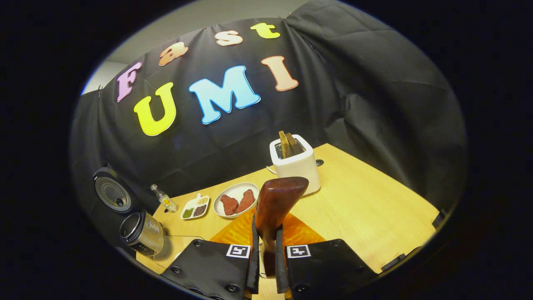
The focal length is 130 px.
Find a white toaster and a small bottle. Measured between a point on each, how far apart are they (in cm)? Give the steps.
White toaster: pixel (298, 165), depth ≈ 34.1 cm
Small bottle: pixel (163, 198), depth ≈ 48.1 cm
Difference in the image plane ≈ 64.4 cm
Depth difference = 48.1 - 34.1 = 14.0 cm
Straight-line distance = sqrt(difference in the image plane^2 + depth difference^2) = sqrt(64.4^2 + 14.0^2) = 65.9 cm
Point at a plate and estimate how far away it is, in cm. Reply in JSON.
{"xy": [235, 190], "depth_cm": 55.7}
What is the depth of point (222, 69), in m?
0.631
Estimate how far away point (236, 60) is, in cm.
63.1
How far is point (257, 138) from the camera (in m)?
0.794
